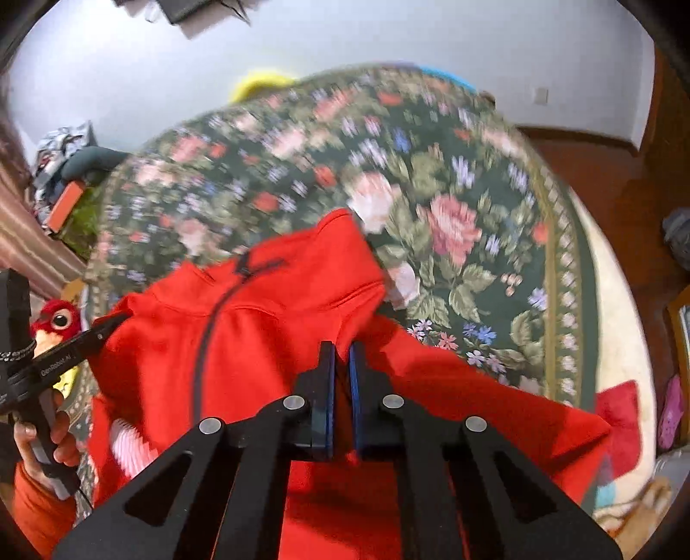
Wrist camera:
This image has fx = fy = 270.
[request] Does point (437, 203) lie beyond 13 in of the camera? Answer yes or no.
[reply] No
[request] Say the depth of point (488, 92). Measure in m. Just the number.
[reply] 0.80
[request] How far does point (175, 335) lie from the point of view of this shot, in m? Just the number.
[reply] 0.14
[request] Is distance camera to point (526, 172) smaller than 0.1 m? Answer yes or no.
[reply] No
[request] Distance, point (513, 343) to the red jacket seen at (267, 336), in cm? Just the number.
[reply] 17
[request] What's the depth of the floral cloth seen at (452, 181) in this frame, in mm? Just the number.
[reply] 208
